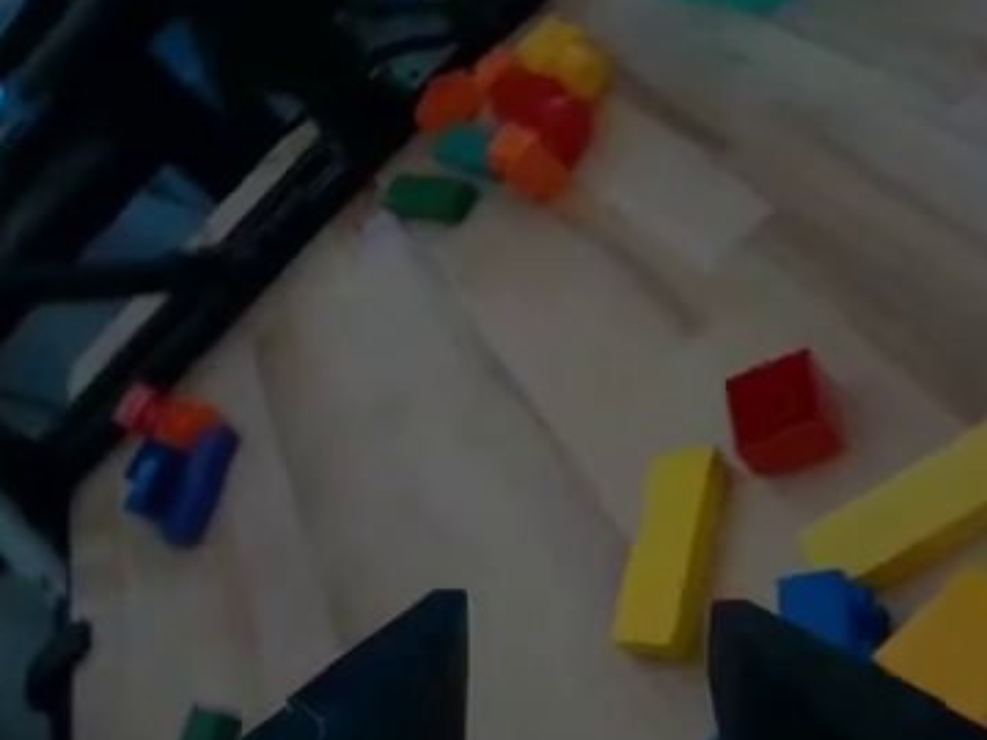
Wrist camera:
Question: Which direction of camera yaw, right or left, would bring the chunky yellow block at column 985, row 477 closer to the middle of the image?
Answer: right

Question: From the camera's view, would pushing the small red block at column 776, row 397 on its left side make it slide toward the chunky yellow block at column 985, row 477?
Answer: yes

